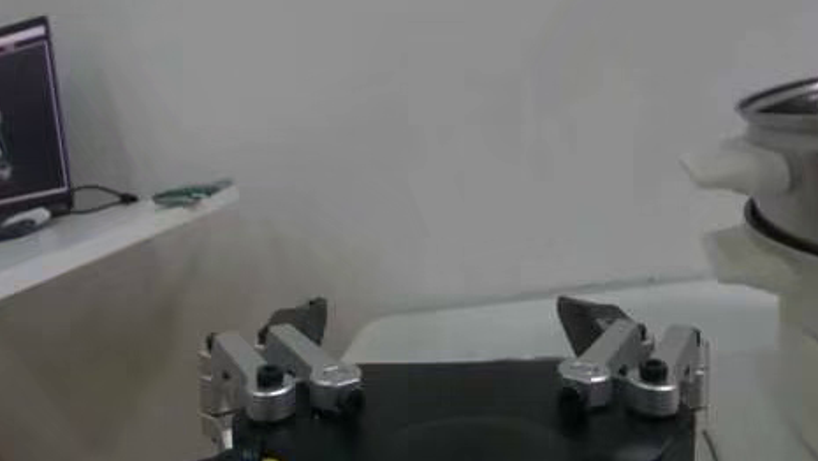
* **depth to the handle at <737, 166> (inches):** 12.9
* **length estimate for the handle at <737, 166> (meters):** 0.064
